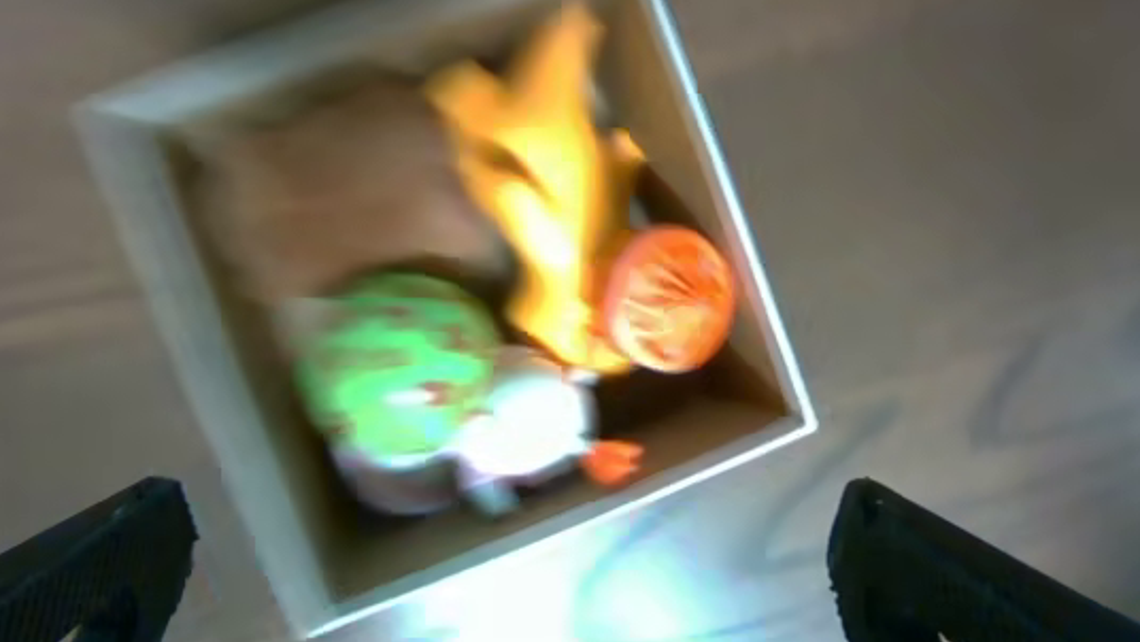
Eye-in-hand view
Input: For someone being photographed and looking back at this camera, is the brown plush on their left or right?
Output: right
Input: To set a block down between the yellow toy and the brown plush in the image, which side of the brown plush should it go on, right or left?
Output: right
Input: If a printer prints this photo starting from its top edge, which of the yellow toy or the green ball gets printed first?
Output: the yellow toy
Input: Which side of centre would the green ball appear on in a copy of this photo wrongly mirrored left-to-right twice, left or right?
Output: left
